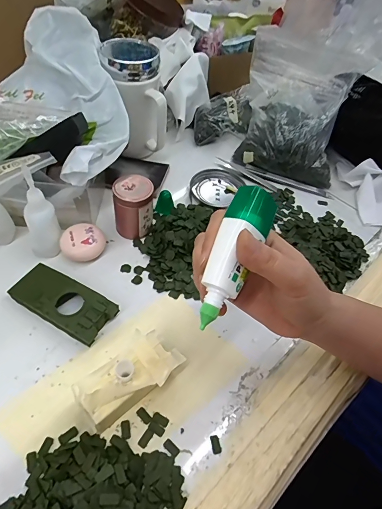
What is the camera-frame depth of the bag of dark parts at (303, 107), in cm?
51.5
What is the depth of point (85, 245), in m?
0.38
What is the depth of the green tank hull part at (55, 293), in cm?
34.9
